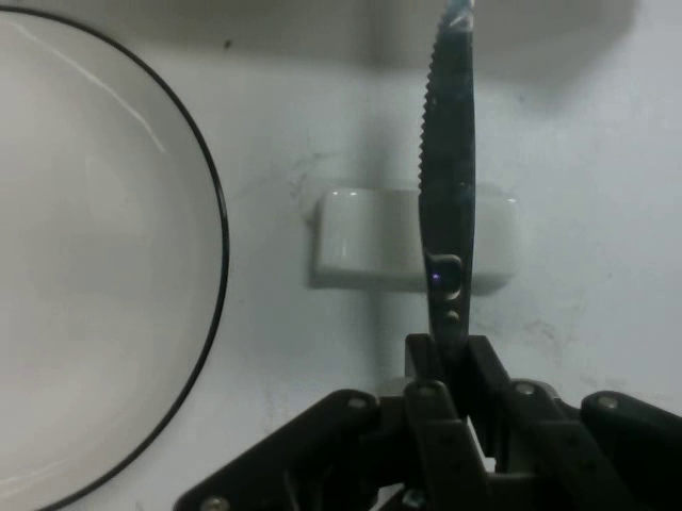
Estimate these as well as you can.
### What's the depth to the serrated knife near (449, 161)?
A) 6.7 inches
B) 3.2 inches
A)

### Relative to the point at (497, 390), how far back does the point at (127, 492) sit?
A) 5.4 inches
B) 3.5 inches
B)

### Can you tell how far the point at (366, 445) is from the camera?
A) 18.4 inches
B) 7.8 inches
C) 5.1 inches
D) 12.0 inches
C)

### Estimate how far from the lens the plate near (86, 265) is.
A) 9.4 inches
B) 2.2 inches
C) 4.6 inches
A)

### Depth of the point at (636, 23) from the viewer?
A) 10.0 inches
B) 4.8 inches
A)

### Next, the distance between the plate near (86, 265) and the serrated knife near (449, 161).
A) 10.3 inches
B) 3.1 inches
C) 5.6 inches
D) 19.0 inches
C)

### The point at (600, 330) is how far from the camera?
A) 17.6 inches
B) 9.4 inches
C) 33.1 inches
B)

